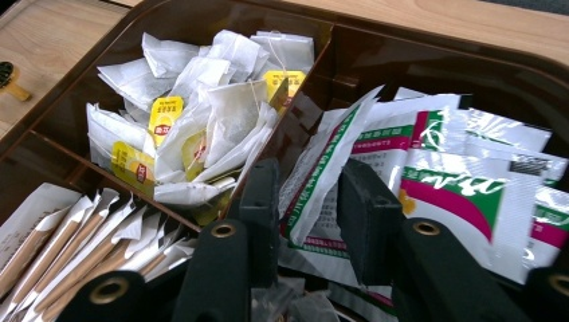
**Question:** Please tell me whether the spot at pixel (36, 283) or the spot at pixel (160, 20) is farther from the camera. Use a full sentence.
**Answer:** Depth comparison of the spot at pixel (36, 283) and the spot at pixel (160, 20): the farther is the spot at pixel (160, 20).

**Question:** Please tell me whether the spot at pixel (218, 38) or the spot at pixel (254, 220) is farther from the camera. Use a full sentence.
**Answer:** Depth comparison of the spot at pixel (218, 38) and the spot at pixel (254, 220): the farther is the spot at pixel (218, 38).

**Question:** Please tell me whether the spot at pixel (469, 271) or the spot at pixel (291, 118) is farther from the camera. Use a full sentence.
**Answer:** Depth comparison of the spot at pixel (469, 271) and the spot at pixel (291, 118): the farther is the spot at pixel (291, 118).

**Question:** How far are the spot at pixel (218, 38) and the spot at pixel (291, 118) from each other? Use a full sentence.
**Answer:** A string stretched from the spot at pixel (218, 38) to the spot at pixel (291, 118) would measure 3.1 inches.

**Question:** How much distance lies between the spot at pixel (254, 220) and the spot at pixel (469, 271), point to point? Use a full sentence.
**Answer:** The estimated distance from the spot at pixel (469, 271) to the spot at pixel (254, 220) is 1.8 inches.

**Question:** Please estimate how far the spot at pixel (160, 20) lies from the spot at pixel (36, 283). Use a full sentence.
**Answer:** In the real scene, the spot at pixel (160, 20) and the spot at pixel (36, 283) are separated by 6.5 inches, point to point.

